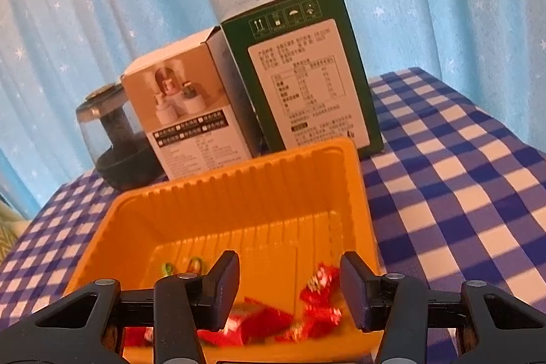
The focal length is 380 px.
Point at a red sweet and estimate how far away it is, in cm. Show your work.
Pixel: (324, 281)
Endpoints: (311, 305), (331, 265)
Size in pixels = √((331 − 311)² + (305 − 265)²) = 45 px
Real size ≈ 3.5 cm
Depth = focal length × real size / size in pixels = 380 × 3.5 / 45 = 29.6 cm
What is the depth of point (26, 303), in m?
0.40
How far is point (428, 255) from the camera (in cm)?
29.0
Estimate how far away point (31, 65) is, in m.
0.83
